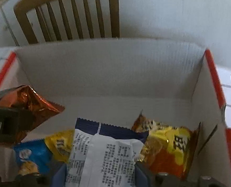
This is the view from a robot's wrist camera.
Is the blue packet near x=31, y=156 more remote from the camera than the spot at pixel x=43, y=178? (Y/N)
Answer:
Y
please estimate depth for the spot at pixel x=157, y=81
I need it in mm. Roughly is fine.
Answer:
292
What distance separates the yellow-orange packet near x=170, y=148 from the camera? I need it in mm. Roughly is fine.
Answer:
196
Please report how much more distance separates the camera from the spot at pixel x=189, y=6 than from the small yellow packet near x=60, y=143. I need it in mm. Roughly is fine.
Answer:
647
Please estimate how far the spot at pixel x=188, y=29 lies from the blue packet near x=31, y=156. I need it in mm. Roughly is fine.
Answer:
1014
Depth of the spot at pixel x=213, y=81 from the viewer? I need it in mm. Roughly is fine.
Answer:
206
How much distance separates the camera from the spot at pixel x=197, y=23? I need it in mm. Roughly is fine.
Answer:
944
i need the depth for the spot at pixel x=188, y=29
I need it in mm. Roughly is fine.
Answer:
984
